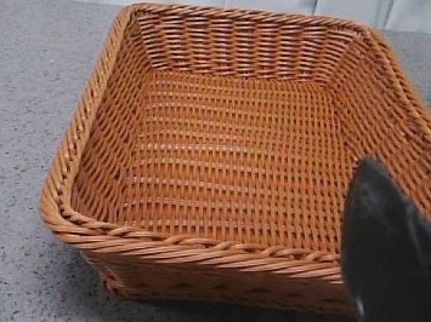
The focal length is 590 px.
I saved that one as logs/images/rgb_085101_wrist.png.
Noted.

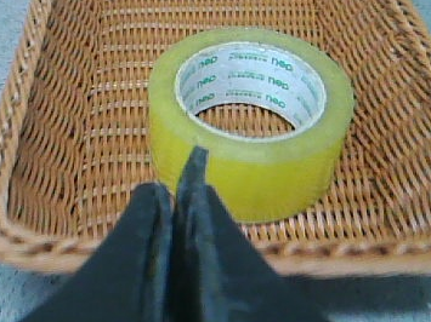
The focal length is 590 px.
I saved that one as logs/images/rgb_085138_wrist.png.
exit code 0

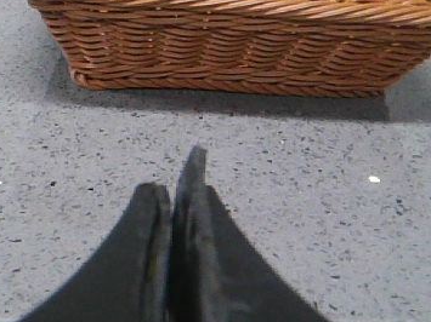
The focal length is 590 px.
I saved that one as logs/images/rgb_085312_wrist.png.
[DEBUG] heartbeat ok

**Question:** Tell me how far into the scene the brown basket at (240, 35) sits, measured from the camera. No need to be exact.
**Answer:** Approx. 276 mm.

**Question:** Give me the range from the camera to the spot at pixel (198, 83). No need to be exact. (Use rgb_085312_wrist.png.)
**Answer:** Approx. 310 mm.

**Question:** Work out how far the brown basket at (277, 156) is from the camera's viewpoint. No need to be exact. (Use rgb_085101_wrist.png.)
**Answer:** Approx. 459 mm.

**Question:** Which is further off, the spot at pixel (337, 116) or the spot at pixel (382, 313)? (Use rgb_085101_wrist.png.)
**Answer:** The spot at pixel (337, 116).

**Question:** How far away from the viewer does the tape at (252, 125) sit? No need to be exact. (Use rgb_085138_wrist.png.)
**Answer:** Approx. 371 mm.

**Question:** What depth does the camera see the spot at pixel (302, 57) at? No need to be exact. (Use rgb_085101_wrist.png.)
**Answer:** Approx. 569 mm.

